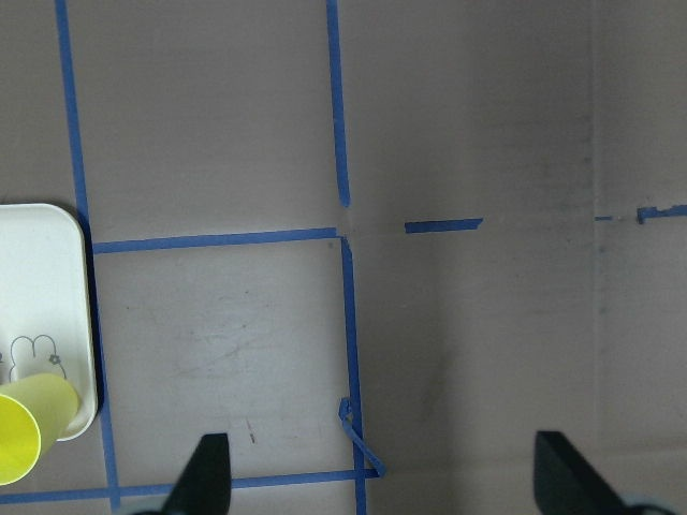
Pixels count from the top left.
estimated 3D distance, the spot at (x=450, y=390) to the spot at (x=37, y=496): 41.4 centimetres
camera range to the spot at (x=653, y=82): 46.1 centimetres
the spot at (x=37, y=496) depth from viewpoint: 47.8 centimetres
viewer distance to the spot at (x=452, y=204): 46.6 centimetres
